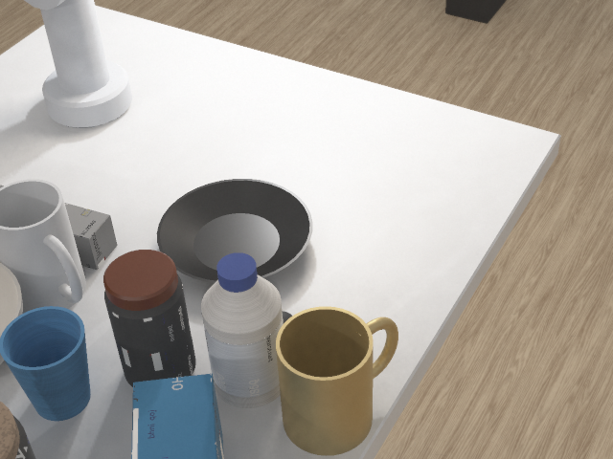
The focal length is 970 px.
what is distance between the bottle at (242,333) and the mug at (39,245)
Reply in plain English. It's about 215 mm.
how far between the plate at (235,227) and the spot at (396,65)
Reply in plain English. Approximately 1441 mm.
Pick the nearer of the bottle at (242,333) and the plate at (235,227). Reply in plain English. It's the bottle.
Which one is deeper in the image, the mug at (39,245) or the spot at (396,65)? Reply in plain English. It's the spot at (396,65).
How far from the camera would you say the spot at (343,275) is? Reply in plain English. Somewhere near 910 mm.
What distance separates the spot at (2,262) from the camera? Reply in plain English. Depth: 858 mm.
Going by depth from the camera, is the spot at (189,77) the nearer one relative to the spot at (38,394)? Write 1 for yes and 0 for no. 0
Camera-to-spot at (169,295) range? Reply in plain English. 749 mm from the camera.
